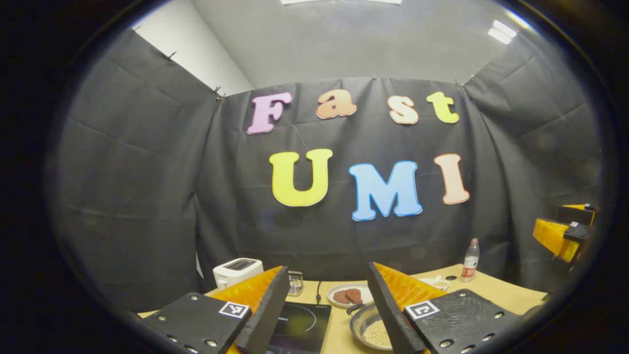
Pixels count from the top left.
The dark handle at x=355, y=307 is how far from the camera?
46.1 cm.
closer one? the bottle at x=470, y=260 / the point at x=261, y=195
The bottle at x=470, y=260.
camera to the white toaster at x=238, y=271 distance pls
55.9 cm.
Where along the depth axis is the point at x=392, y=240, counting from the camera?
80.8 cm.
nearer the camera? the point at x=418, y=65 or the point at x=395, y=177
The point at x=395, y=177.
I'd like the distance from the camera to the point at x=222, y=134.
112.3 cm.
